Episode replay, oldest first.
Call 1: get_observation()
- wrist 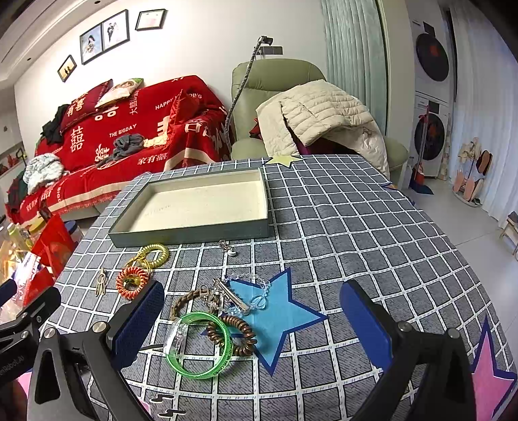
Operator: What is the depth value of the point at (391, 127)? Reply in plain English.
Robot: That's 115.2cm.
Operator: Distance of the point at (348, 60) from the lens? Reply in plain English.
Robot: Depth: 116.1cm.
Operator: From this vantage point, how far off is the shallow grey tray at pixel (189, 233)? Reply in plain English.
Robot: 31.0cm.
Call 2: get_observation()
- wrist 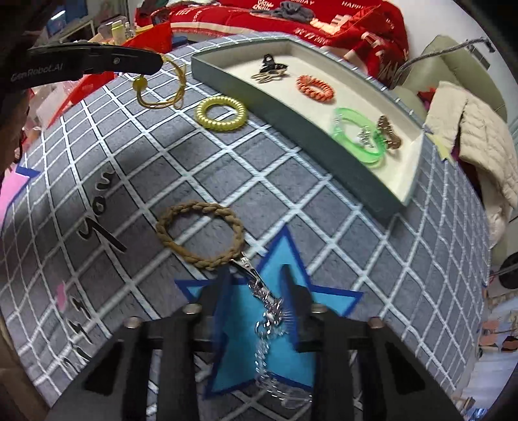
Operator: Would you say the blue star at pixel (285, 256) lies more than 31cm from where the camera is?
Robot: No.
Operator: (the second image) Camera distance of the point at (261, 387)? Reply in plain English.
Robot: Maybe 10.1cm.
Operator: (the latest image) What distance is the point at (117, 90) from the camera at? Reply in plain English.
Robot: 19.3cm or so.
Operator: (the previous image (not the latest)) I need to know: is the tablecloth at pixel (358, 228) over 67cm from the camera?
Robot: No.
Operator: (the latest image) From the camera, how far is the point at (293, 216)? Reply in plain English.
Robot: It's about 15.1cm away.
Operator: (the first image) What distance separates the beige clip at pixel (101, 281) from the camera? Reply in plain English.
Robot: Estimated at 25.1cm.
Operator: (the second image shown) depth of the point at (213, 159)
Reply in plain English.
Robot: Approximately 16.1cm.
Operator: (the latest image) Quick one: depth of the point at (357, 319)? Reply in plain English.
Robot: Around 12.6cm.
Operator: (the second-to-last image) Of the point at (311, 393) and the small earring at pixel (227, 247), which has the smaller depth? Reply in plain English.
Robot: The point at (311, 393) is in front.
